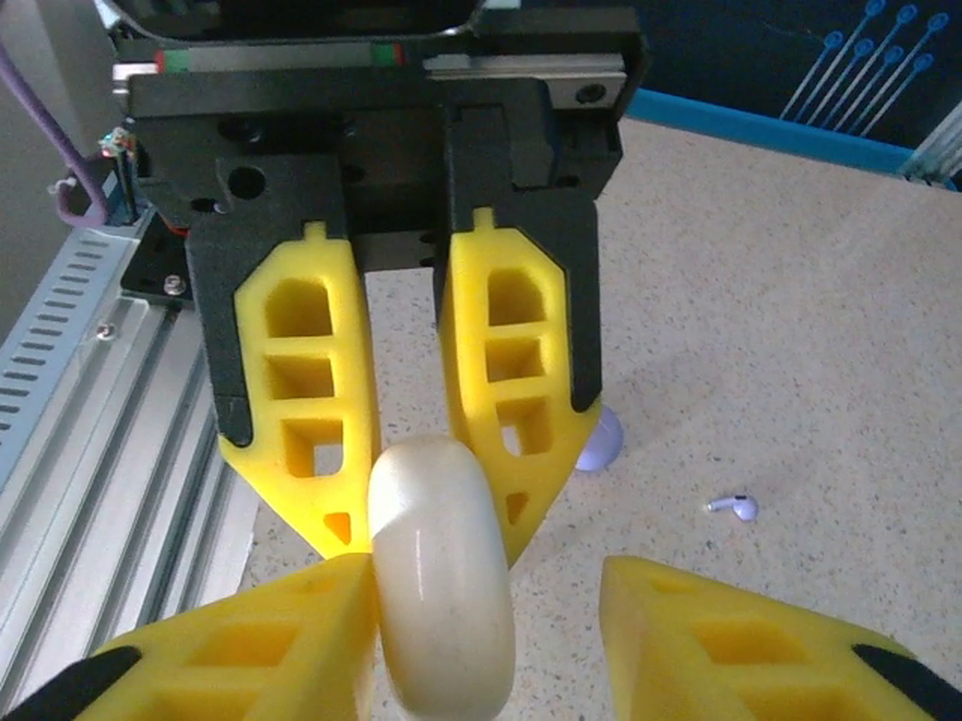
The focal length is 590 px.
- how far left-right is the white earbud relative to the hand
Use a full sentence.
- Laterally, the white earbud lies away from the gripper tips by 0.169 m to the right.
- What forward distance along the approach axis separates the fingertips from the white earbud? Use a full sentence.
- The axial distance from the jaws to the white earbud is 0.238 m.
